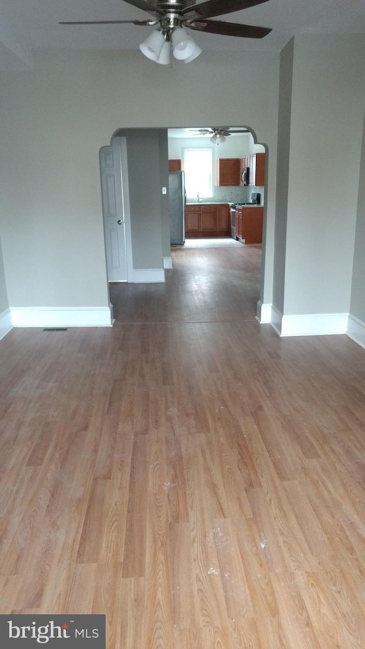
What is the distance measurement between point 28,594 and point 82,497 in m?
0.57

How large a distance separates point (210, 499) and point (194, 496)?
78mm

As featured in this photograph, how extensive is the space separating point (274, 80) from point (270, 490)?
378 centimetres

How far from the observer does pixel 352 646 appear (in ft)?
4.92

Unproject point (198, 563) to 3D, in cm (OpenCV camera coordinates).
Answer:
(6, 94, 184)

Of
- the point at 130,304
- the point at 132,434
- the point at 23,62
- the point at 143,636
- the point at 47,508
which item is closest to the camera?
the point at 143,636

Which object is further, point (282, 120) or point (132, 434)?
point (282, 120)

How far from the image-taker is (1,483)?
2363mm

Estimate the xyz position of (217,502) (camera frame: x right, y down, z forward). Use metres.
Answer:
(0.16, 0.84, 2.20)

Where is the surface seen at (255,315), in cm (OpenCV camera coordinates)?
(83, -10, 530)

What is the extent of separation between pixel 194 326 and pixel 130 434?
2275 mm

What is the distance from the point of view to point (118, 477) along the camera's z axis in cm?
240

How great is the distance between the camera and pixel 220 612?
164 centimetres

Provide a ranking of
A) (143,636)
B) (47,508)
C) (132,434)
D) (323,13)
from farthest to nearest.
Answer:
(323,13) → (132,434) → (47,508) → (143,636)

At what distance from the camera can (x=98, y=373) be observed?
3760 millimetres

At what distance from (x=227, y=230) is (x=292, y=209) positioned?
8536 mm

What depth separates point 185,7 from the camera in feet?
8.00

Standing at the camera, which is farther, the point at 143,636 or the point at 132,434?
the point at 132,434

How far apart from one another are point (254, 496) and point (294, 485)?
0.23 metres

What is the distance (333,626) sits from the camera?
1571 millimetres

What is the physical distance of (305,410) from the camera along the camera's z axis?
122 inches

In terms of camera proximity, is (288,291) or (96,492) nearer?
(96,492)

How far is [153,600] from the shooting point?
1688 millimetres
